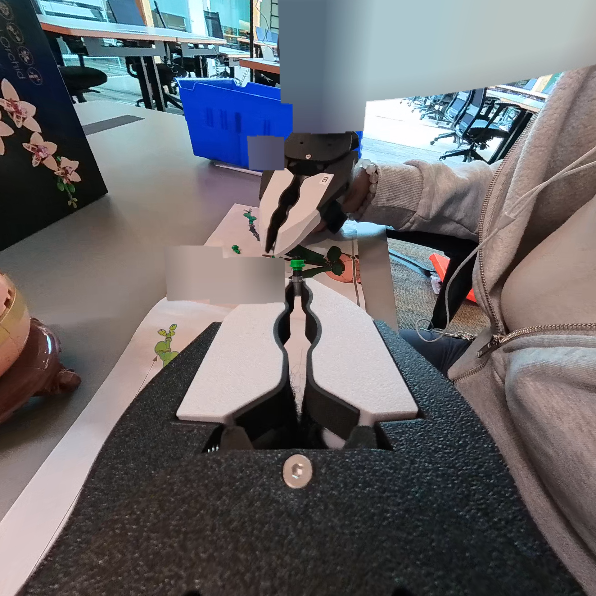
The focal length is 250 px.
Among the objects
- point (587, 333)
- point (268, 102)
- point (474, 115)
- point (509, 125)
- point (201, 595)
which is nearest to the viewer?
point (201, 595)

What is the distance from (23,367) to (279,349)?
153 millimetres

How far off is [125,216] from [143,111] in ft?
1.854

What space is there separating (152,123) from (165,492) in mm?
770

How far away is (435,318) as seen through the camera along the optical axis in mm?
525

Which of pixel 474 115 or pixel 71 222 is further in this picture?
pixel 474 115

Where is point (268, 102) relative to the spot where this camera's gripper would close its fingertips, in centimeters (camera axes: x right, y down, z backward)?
(-4.1, -26.9, -21.1)

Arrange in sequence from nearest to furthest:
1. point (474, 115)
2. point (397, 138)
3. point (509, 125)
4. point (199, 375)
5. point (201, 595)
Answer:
point (201, 595), point (199, 375), point (474, 115), point (509, 125), point (397, 138)

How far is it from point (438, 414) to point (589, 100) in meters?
0.269

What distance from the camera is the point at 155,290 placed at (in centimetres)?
22.1

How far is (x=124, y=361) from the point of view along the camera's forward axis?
17.1cm

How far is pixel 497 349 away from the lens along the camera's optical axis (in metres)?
0.218

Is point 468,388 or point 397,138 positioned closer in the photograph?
point 468,388

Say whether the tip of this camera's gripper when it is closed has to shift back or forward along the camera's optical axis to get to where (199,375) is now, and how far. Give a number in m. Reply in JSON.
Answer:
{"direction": "back", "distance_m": 0.069}

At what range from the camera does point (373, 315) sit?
233 millimetres

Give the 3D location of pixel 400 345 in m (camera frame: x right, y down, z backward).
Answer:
(0.034, 0.016, -0.084)

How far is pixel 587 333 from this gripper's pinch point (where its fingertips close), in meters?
0.170

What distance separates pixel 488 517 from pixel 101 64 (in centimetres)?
624.7

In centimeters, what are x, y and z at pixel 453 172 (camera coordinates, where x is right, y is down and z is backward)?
(18.6, -15.0, -29.9)

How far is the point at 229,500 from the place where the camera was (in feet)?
0.151

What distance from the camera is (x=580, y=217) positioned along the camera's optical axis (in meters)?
0.184

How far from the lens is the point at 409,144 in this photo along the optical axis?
3.622 metres

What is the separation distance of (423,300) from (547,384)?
125.7 centimetres

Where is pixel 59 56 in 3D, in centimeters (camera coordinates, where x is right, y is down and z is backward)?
(-194.7, -196.5, -203.8)

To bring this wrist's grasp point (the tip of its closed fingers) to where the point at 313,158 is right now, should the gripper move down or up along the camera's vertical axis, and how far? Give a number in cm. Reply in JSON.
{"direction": "up", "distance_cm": 12.5}

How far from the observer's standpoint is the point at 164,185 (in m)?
0.367

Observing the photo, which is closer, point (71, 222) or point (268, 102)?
point (71, 222)
